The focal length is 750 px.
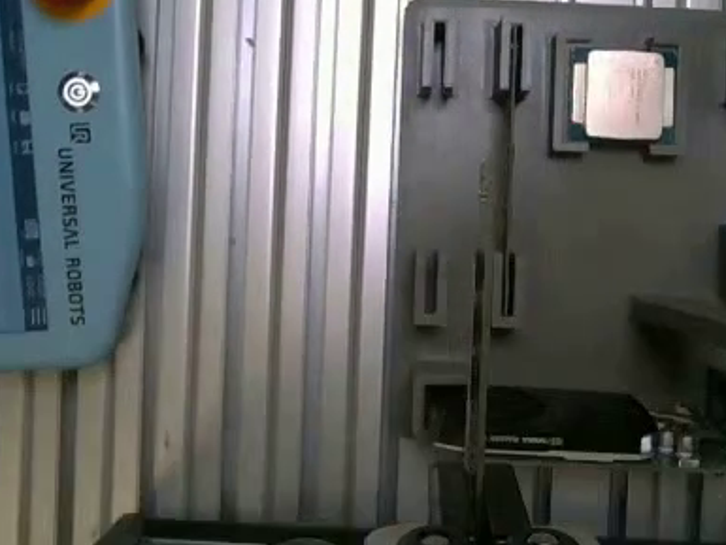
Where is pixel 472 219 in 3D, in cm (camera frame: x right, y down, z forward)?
(5.4, -2.6, 36.2)

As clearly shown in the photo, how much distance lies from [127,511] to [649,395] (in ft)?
0.87

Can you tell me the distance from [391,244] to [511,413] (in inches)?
4.27

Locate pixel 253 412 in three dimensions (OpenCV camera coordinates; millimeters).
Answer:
(-54, 69, 376)

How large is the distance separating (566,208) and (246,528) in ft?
0.73

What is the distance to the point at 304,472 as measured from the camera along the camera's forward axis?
1.236 ft

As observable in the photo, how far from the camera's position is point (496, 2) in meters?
0.36

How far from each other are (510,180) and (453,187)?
0.03 metres

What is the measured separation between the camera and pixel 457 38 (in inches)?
14.06

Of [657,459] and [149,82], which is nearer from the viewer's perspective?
[657,459]

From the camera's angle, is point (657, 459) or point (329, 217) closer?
point (657, 459)

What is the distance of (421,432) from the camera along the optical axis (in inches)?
12.98

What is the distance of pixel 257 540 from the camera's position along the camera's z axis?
14.40 inches

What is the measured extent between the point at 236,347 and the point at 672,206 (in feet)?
0.75

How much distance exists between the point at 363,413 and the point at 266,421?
1.89 inches

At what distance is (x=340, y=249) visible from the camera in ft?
1.23

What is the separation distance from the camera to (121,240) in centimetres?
34.1

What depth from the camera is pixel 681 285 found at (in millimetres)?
359

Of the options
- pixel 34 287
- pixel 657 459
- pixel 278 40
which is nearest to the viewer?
pixel 657 459

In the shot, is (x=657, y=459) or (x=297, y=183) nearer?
(x=657, y=459)

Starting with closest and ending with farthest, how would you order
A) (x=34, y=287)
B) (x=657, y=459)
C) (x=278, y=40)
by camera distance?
1. (x=657, y=459)
2. (x=34, y=287)
3. (x=278, y=40)

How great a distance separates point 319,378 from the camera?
375mm

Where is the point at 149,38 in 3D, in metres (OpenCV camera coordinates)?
(-0.105, -0.116, 0.372)
